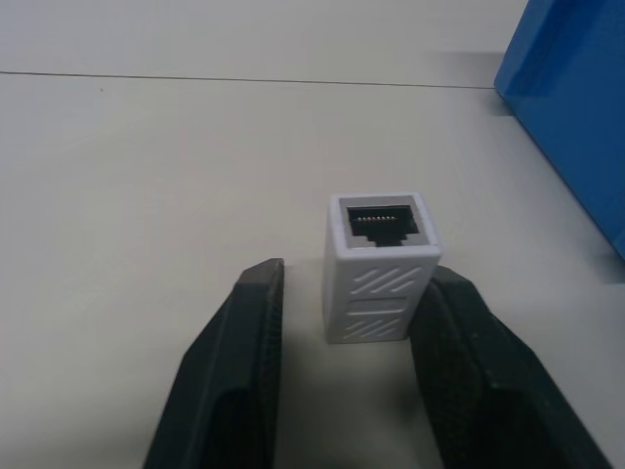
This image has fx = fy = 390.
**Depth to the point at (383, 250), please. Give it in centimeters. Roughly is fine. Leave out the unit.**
8

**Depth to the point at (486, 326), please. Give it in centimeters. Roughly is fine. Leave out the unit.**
7

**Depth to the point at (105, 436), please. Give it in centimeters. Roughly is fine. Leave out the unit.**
8

